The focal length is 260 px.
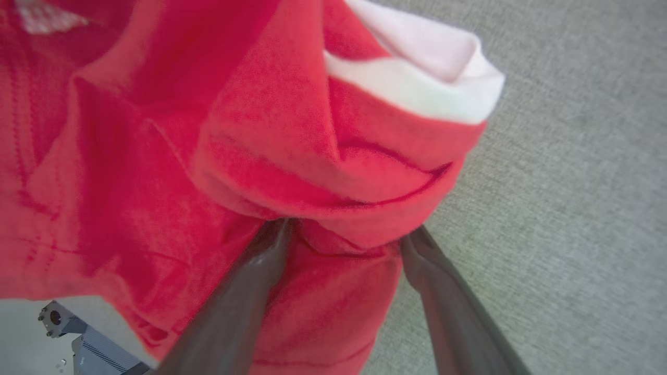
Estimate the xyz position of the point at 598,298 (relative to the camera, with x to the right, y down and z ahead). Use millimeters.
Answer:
(96, 41, 90)

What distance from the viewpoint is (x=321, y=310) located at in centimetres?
9.6

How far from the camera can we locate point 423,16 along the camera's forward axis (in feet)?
0.294

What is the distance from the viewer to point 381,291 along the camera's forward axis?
0.100m

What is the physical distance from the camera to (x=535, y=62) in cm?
8.7

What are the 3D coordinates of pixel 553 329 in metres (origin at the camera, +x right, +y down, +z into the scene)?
(0.082, 0.054, 0.094)

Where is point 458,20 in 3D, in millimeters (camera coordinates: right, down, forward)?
(43, -58, 89)

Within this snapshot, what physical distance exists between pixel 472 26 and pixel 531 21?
0.065 feet

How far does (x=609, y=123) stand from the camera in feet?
0.279

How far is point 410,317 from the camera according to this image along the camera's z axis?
0.102 m

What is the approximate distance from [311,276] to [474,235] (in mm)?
63

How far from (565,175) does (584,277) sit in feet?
0.125

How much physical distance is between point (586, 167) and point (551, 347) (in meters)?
0.068

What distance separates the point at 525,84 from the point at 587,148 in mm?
31

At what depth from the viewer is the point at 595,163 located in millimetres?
87

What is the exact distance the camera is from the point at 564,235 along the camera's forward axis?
90 millimetres

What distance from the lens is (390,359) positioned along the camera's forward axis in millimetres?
106

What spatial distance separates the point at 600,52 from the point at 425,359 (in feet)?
0.425
